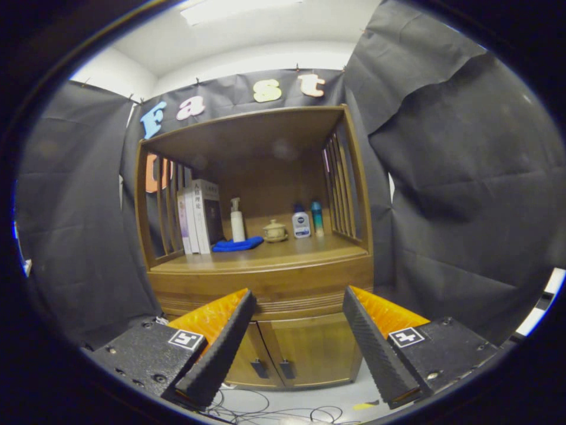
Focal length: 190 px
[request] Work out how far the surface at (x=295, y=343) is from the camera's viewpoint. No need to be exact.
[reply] Roughly 0.35 m.
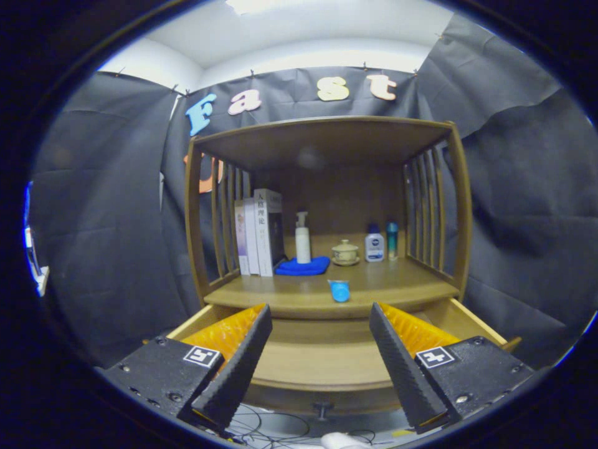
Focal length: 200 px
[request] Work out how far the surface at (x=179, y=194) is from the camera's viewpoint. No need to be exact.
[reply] Roughly 0.93 m.
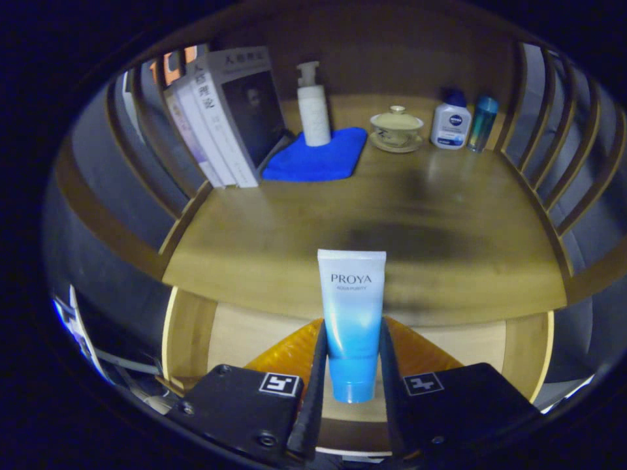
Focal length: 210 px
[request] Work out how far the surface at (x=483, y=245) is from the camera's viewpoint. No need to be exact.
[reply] Roughly 0.16 m.
